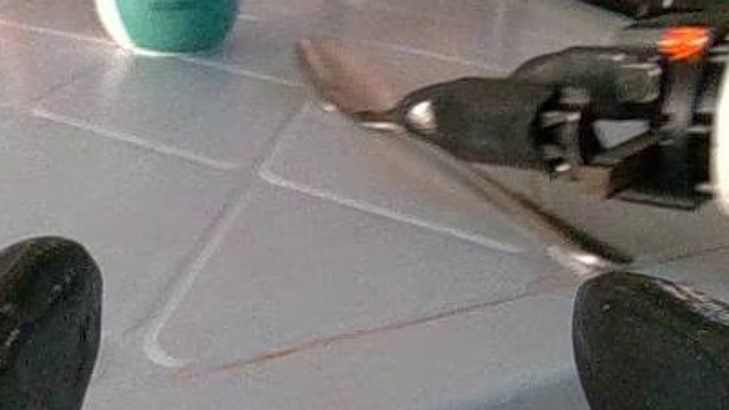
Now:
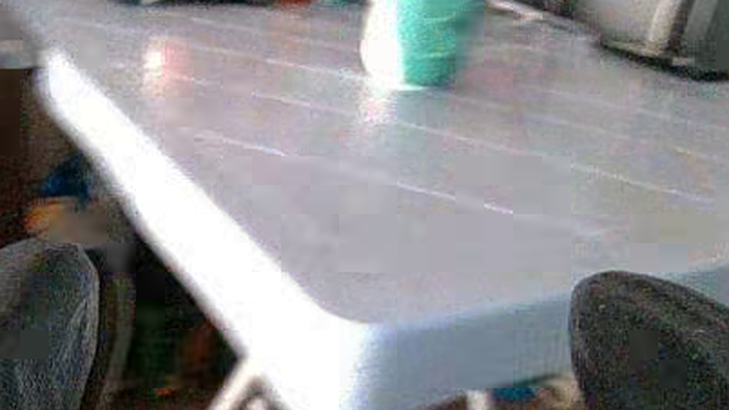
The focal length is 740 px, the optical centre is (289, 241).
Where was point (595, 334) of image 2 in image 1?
on the gripper
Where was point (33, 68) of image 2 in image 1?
out of view
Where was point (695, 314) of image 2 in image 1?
on the gripper
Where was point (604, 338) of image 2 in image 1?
on the gripper
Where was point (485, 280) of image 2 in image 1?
out of view
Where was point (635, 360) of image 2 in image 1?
on the gripper
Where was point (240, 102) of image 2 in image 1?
out of view
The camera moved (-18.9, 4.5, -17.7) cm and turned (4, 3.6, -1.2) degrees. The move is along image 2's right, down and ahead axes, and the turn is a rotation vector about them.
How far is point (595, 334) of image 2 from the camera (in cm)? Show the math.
In image 1: it moves with the camera, so can't triangulate
Depth by eye ≈ 9.7 cm
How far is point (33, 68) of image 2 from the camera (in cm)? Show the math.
In image 1: out of view, so can't triangulate
Depth by eye ≈ 57.7 cm
